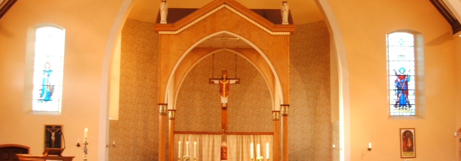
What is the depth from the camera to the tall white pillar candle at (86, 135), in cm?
1202.3
